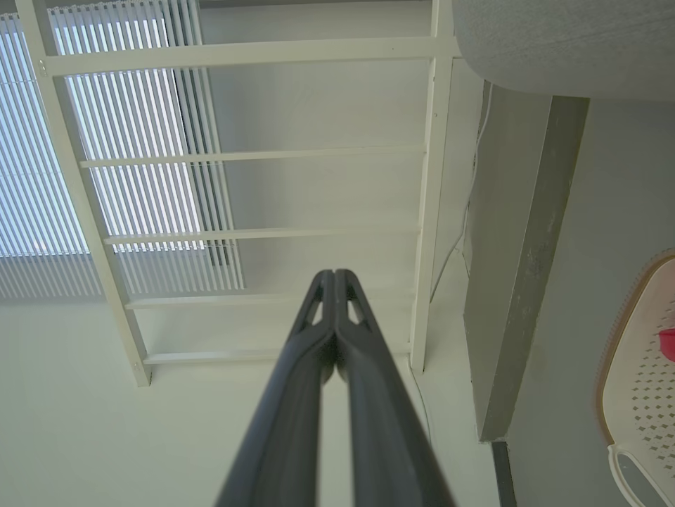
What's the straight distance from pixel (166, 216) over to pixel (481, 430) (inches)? 43.1
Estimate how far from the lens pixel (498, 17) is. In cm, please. 29.7
